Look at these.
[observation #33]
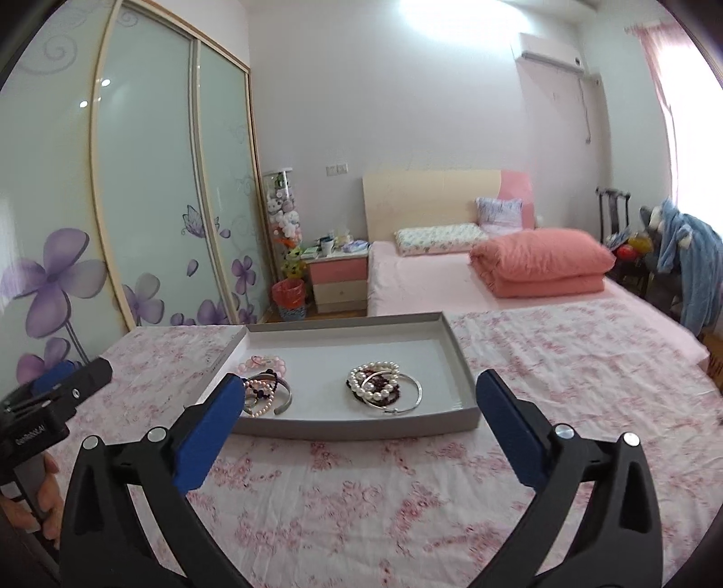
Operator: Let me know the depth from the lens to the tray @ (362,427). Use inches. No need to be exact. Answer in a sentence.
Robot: It's about 9 in away.
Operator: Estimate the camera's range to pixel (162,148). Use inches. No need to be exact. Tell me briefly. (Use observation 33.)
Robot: Approximately 39 in.
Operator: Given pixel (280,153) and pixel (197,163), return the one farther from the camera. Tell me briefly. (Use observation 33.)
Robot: Pixel (280,153), I'd say.
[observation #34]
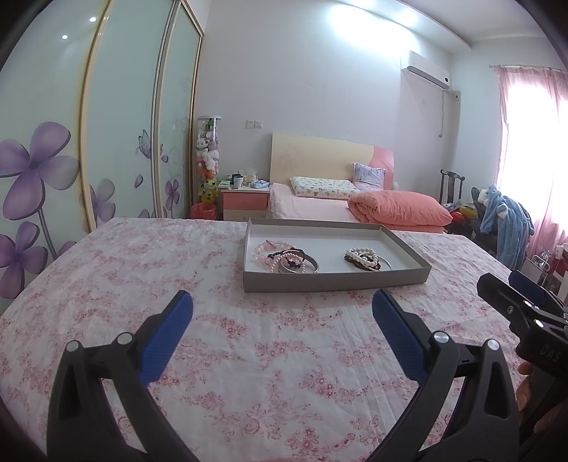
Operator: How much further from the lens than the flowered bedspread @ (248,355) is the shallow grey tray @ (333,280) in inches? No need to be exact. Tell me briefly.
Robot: 4 in, approximately.
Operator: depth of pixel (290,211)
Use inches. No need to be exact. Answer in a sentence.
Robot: It's 62 in away.
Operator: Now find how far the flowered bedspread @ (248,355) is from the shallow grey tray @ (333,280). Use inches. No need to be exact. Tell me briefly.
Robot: Best guess: 6 in.
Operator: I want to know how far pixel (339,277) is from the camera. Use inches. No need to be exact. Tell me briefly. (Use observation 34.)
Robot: Somewhere near 12 in.
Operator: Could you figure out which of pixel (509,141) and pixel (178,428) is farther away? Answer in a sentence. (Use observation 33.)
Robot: Pixel (509,141) is further away.
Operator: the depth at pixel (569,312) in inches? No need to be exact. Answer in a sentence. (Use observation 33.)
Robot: That's 16 in.
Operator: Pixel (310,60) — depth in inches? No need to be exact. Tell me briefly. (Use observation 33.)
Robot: Approximately 69 in.
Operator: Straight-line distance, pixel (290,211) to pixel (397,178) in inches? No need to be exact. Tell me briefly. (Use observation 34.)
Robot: 70 in or so.
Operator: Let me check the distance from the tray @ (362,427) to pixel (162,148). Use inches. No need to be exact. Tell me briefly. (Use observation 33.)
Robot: 60 in
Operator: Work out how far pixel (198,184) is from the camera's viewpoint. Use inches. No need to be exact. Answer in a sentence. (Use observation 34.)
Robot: It's 83 in away.
